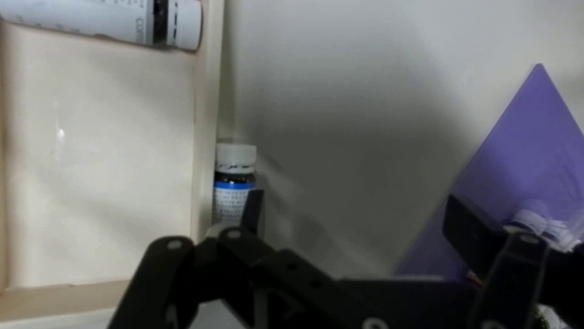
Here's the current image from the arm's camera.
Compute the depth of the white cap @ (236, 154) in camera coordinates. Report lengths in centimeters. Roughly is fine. around 17 cm
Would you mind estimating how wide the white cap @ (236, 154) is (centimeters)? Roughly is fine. around 2 cm
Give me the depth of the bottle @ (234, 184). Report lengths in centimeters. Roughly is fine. around 17 cm
